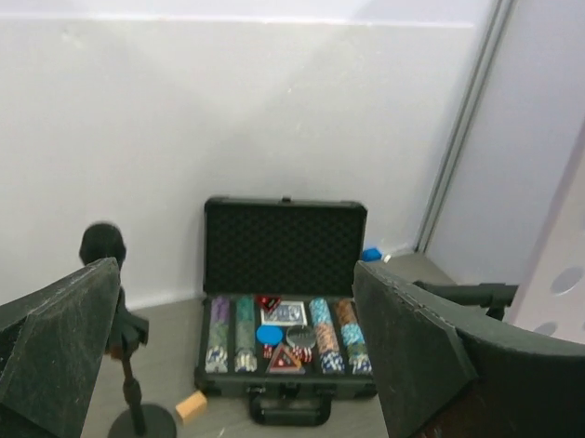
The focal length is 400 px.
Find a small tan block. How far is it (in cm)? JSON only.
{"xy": [192, 407], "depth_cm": 67.7}
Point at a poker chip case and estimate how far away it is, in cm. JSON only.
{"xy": [282, 243], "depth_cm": 85.3}
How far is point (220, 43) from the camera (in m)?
0.70
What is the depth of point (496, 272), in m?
0.93
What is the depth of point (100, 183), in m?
0.75
